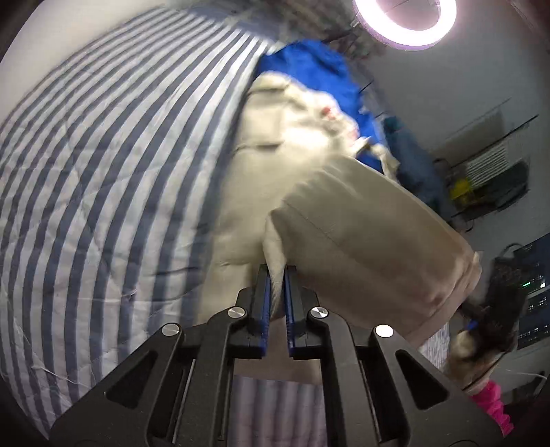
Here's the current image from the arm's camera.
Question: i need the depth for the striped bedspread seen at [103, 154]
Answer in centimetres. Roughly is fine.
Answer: I'd say 13cm.

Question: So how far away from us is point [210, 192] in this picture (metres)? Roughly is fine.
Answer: Somewhere near 0.18m.

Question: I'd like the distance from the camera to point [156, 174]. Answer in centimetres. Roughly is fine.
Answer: Somewhere near 16cm.

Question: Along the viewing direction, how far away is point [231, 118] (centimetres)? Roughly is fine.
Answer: 23cm or so.

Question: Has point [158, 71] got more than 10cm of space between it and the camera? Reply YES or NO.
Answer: YES

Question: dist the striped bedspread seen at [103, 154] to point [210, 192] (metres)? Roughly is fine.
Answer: Around 0.11m.

